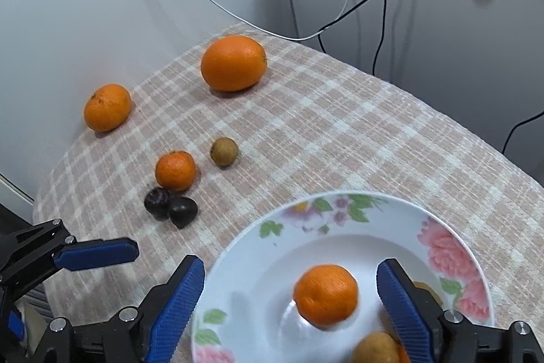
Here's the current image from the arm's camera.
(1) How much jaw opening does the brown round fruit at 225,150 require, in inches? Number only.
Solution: 1.0
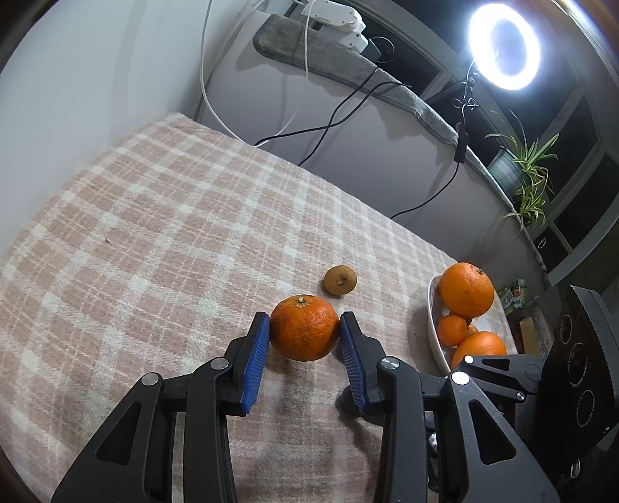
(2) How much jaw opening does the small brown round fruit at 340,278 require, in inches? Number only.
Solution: 1.1
